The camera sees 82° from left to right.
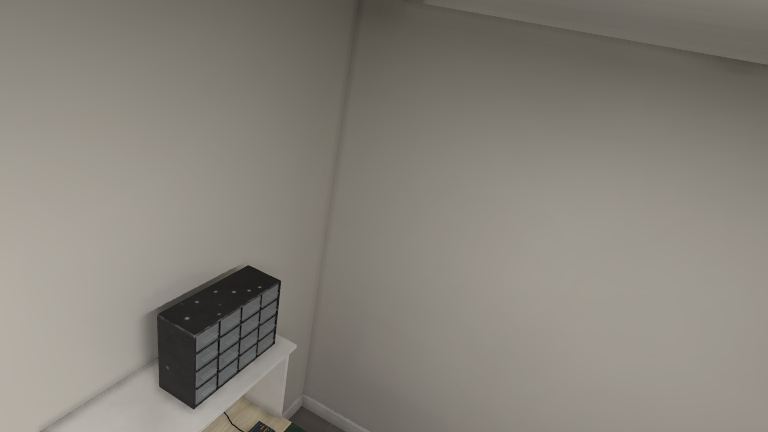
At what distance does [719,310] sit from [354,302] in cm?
166.5

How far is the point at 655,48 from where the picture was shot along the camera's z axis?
155.0 cm

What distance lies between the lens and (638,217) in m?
1.728

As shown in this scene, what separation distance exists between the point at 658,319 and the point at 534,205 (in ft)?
2.203

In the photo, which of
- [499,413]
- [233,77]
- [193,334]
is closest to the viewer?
[193,334]

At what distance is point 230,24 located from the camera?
1.394 meters

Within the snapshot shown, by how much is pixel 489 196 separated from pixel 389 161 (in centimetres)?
50.8

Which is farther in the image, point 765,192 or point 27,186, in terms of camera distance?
point 765,192

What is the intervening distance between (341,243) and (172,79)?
4.340 ft

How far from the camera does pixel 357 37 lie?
6.676 feet

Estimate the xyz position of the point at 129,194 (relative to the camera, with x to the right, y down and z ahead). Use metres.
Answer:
(-0.733, -0.062, 1.276)

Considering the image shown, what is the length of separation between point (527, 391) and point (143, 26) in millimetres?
2152

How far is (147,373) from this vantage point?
4.992 feet

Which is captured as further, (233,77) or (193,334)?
(233,77)

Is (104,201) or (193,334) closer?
(104,201)

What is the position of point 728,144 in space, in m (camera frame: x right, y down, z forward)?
(1.195, -0.248, 1.536)

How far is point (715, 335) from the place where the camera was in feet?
5.665

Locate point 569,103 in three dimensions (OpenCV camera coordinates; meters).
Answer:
(0.721, -0.437, 1.721)

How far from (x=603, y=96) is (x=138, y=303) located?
1.795m

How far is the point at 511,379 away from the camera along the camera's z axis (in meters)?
2.190

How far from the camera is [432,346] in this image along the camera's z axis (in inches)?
92.40

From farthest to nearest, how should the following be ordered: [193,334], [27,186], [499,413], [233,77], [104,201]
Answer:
[499,413], [233,77], [193,334], [104,201], [27,186]

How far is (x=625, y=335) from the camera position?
1.881 meters
